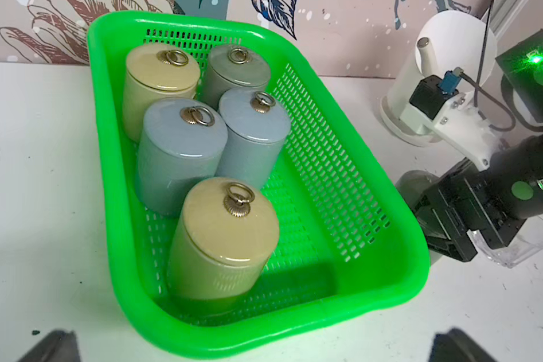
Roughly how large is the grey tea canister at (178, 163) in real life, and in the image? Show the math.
Physical span ≈ 10.9 cm
Edges: (169, 216), (190, 99)
Apparent span = √((190 − 169)² + (216 − 99)²) = 119 px
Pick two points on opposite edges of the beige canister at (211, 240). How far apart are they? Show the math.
Physical span ≈ 7.1 cm
Edges: (177, 229), (268, 259)
Apparent span = √((268 − 177)² + (259 − 229)²) = 96 px
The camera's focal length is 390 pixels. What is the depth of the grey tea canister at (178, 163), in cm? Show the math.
Depth = focal length × physical span ÷ apparent span = 390 × 10.9 ÷ 119 = 35.7 cm
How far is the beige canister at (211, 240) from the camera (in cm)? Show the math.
Depth = focal length × physical span ÷ apparent span = 390 × 7.1 ÷ 96 = 28.8 cm
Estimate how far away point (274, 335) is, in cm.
24.0
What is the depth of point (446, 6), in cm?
80.4
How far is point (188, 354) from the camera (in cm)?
22.0
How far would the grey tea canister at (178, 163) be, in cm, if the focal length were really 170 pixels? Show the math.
Depth = focal length × physical span ÷ apparent span = 170 × 10.9 ÷ 119 = 15.6 cm
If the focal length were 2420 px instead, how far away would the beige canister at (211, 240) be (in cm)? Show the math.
Depth = focal length × physical span ÷ apparent span = 2420 × 7.1 ÷ 96 = 179.0 cm
